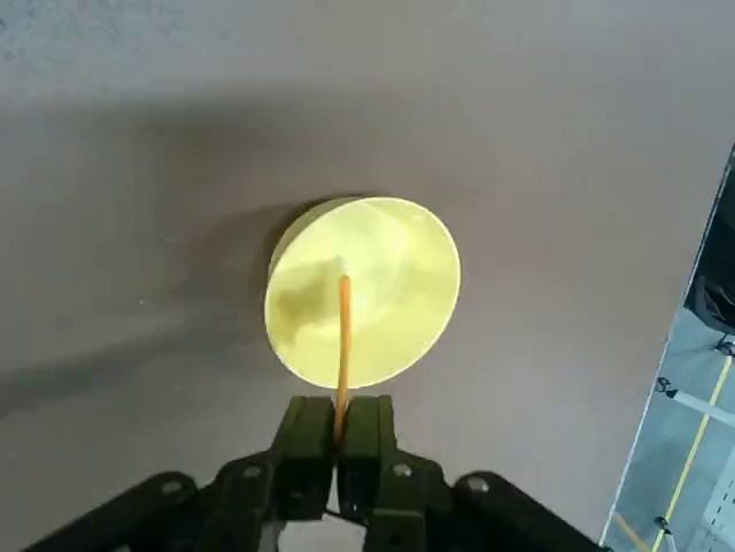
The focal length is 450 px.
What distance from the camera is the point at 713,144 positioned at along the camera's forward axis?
38.8cm

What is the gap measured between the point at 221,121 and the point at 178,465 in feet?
0.734

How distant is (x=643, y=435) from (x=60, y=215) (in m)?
2.650

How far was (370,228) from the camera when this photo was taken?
27.5 cm

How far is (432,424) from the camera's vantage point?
0.387 metres

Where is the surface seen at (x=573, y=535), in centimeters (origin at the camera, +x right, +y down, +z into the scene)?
(3.7, 4.7, 8.1)

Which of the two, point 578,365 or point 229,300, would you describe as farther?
point 578,365

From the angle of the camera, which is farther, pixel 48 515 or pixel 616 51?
pixel 616 51

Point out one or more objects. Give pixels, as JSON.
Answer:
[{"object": "slim orange-tan brush stick", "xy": [342, 345]}]

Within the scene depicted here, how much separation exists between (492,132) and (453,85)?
0.044 meters

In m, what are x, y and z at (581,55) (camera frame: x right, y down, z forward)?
(0.141, -0.151, 0.295)

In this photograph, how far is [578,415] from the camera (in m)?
0.483

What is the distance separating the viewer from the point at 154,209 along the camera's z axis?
22.7 cm

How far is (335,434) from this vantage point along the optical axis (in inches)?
4.86

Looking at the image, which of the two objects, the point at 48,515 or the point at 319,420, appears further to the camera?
the point at 48,515

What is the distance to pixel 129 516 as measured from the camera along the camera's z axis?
84 mm

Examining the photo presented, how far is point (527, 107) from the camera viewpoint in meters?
0.294

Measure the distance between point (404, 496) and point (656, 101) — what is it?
0.375m
